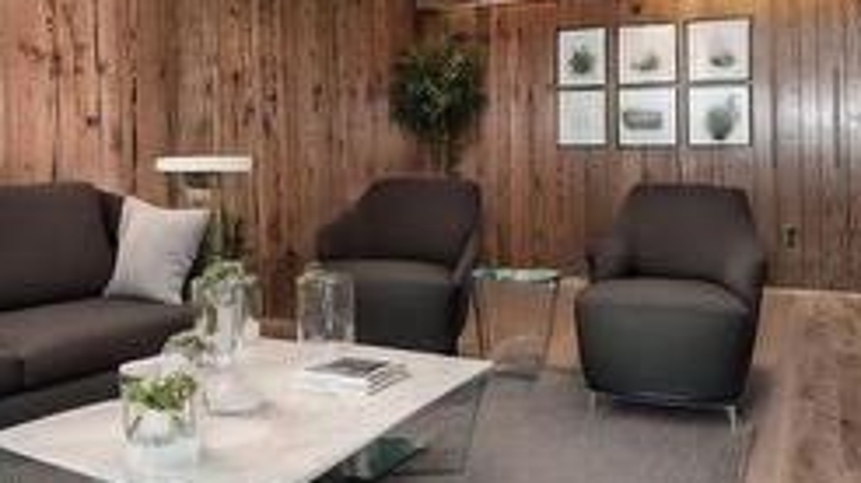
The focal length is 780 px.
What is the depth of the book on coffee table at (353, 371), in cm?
225.3
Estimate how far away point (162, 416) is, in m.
1.70
